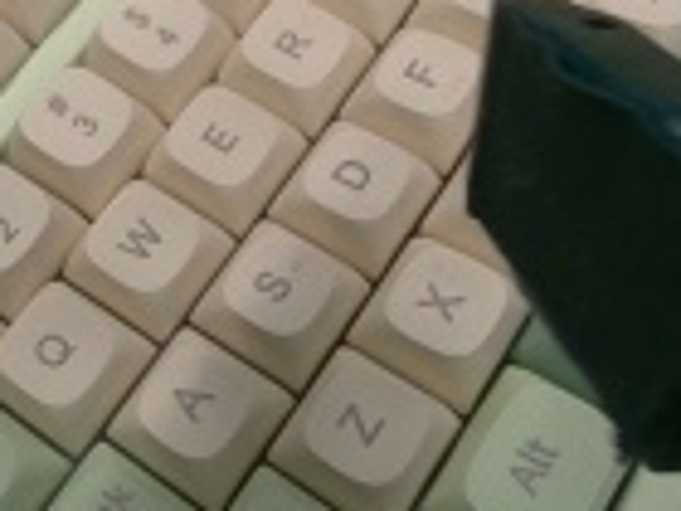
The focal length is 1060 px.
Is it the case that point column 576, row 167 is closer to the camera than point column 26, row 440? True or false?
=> true
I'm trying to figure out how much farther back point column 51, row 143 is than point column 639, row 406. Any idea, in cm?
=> approx. 5.6 cm
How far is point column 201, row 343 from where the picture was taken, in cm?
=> approx. 13.9 cm
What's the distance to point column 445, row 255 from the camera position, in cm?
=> approx. 14.2 cm
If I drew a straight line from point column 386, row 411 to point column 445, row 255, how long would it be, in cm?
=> approx. 2.2 cm
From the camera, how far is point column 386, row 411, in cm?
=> approx. 13.4 cm
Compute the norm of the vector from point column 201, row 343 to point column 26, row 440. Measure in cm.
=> approx. 2.6 cm
